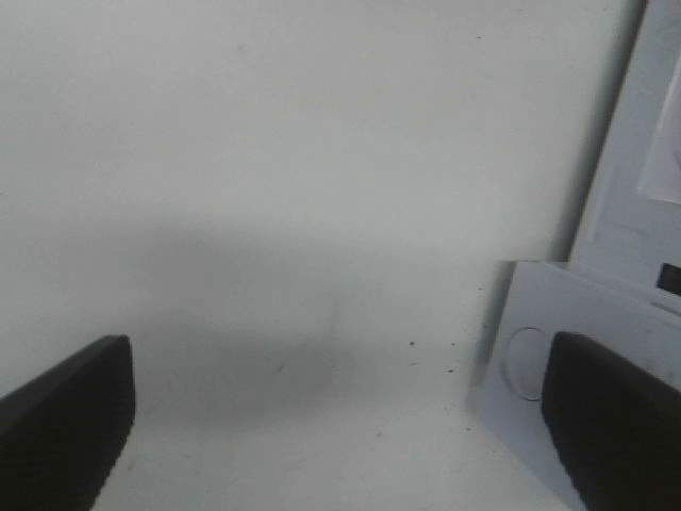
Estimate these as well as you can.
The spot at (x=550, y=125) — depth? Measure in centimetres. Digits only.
29.9

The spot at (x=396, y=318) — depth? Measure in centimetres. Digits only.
29.6

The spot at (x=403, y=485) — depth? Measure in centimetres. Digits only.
32.8

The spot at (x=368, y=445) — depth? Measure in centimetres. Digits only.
31.1

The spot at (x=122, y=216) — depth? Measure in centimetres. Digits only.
23.2

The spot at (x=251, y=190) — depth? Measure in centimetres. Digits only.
24.9

